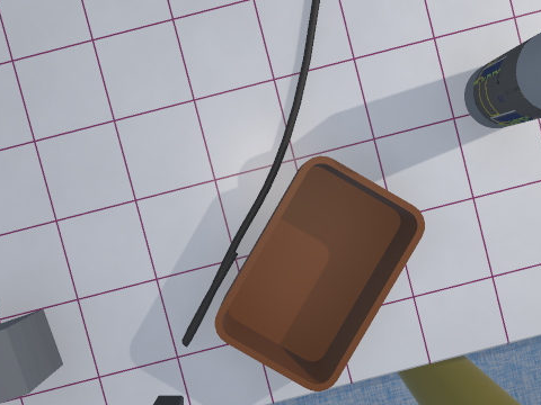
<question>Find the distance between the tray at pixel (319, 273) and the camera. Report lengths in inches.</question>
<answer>13.1</answer>
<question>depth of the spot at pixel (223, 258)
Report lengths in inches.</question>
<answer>13.2</answer>
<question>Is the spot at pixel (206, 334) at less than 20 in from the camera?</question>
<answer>yes</answer>
